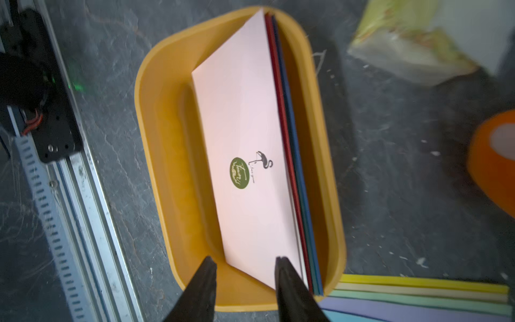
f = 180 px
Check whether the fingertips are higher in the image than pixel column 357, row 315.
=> yes
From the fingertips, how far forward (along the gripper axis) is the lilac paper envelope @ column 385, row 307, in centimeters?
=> 5.5
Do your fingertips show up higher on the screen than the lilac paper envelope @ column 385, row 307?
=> yes
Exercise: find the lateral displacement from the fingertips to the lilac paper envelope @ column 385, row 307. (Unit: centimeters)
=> 15.7 right
